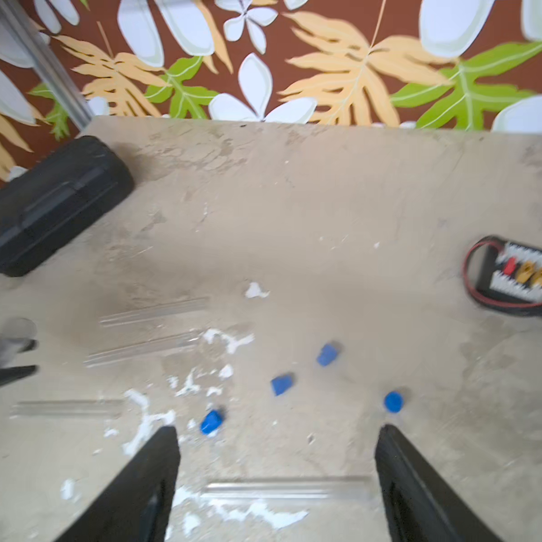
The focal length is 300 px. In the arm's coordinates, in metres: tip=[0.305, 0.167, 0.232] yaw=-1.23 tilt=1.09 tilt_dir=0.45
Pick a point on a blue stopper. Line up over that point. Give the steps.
Blue stopper: pixel (392, 399)
Where the gripper would land: (326, 482)
Offset right in the image ~ 0.067 m
Offset up in the image ~ 0.059 m
Image right, in the arm's axes = (cos(yaw), sin(yaw)) = (cos(-1.23), sin(-1.23)) = (0.334, -0.942)
Image up, in the arm's axes = (-sin(yaw), cos(yaw)) = (0.942, 0.334)
Move = offset right * image right + offset up * image up = 0.067 * (0.334, -0.942) + 0.059 * (0.942, 0.334) = (0.078, -0.043) m
Target = tip + move = (0.305, 0.167) + (0.078, -0.043) = (0.383, 0.124) m
Length of the move = sqrt(0.078**2 + (-0.043)**2) = 0.089 m
Lined up already (within 0.02 m)? 0.089 >= 0.02, so no
